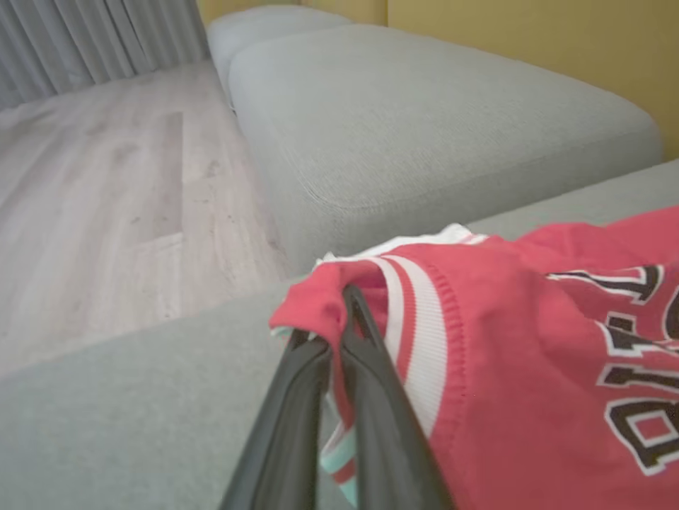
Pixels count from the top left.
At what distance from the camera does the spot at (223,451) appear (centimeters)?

17.0 centimeters or so.

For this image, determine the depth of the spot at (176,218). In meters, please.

Looks like 1.067 meters.

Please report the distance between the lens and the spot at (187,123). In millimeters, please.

It's about 1730 millimeters away.

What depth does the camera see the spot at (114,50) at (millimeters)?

It's 2705 millimeters away.

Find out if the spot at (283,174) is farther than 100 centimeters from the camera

no

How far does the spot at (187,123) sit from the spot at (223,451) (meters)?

Around 1.870 meters.

